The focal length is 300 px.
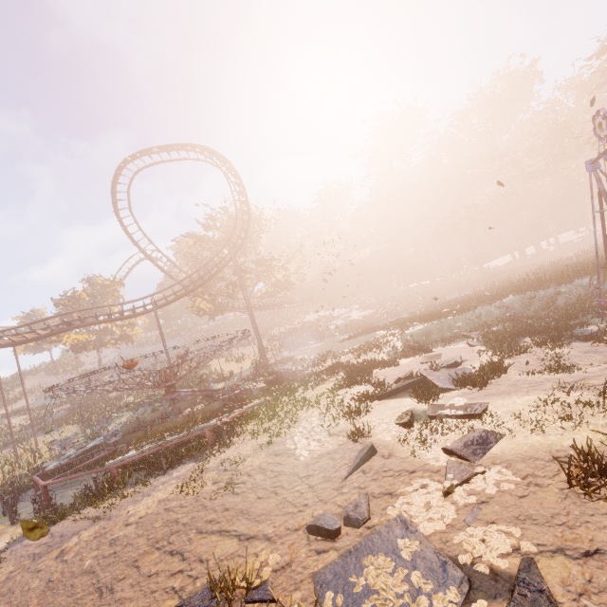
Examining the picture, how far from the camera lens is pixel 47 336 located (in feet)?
73.4

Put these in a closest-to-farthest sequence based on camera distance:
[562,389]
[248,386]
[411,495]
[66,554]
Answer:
[411,495], [66,554], [562,389], [248,386]

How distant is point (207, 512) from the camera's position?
6484 mm

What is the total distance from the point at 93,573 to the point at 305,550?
4.40 metres

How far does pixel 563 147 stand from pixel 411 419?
64.2m

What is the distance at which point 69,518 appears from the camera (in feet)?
28.2

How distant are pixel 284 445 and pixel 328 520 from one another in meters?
3.97

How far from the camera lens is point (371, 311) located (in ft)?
175

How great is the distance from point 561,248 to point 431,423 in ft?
282

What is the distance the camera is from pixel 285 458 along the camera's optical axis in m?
8.26

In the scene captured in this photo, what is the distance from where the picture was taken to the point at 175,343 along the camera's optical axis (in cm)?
6531

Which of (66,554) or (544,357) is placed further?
(544,357)

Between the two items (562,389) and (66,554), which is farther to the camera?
(562,389)

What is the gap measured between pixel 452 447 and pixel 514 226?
6959 centimetres

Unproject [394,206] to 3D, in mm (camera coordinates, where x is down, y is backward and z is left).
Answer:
(-20450, -63844, -19053)

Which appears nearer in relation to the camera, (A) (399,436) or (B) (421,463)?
(B) (421,463)

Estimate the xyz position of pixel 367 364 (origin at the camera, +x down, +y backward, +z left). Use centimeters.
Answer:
(336, -1669, -352)

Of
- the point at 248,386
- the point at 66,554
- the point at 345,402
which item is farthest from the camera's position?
the point at 248,386

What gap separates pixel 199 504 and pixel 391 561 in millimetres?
4680

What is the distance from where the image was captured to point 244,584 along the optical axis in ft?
14.8

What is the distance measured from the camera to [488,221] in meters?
58.3

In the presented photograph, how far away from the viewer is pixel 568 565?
3338mm

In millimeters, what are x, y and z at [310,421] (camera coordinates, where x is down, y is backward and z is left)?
(4030, -10359, -243)
